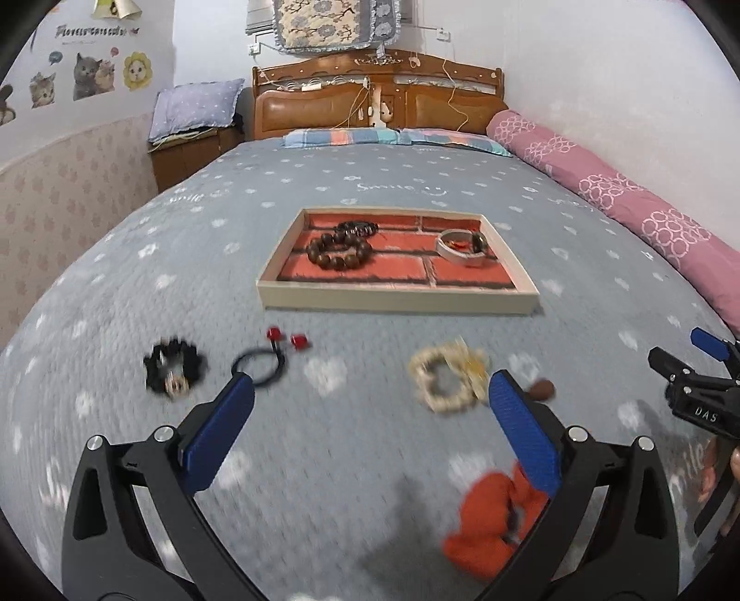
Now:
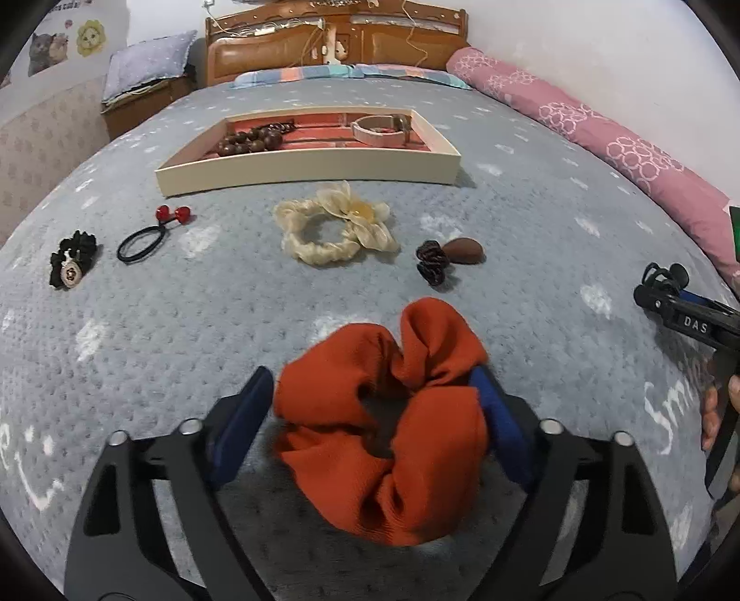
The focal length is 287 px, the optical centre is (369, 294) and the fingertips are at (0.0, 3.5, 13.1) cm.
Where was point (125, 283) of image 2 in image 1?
[255, 412]
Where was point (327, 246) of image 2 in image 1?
[453, 400]
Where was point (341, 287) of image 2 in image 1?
[464, 434]
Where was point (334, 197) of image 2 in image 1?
[456, 359]
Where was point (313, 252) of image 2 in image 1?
[444, 407]
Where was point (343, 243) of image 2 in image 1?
[463, 397]
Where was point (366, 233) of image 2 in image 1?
[480, 389]
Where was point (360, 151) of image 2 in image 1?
[459, 294]
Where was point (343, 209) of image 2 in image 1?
[463, 367]
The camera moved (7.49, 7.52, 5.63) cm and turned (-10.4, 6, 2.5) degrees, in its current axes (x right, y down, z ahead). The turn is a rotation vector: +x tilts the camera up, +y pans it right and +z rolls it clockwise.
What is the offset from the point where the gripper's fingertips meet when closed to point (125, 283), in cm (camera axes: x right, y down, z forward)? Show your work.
Same point in image 1: (255, 412)
Lens distortion: too large to triangulate
Depth by eye ≈ 16.3 cm
Right of the camera ≈ -19.2 cm
Down from the camera ≈ -0.8 cm
From the fingertips = (right, down, depth) − fingertips = (-19.2, -0.8, 16.3) − (0.0, 3.5, 13.1) = (-19.2, -4.3, 3.2) cm
Between the fingers? no
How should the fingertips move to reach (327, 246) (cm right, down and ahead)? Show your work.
Same point in image 1: (453, 400)
Lens distortion: too large to triangulate
Depth by eye ≈ 18.1 cm
Right of the camera = (x − centre x) × depth / focal length = (327 − 369) × 18.1 / 287 = -2.6 cm
Down from the camera = (y − centre y) × depth / focal length = (246 − 294) × 18.1 / 287 = -3.0 cm
From the fingertips = (right, down, depth) − fingertips = (-2.6, -3.0, 18.1) − (0.0, 3.5, 13.1) = (-2.6, -6.5, 5.0) cm
Between the fingers? no
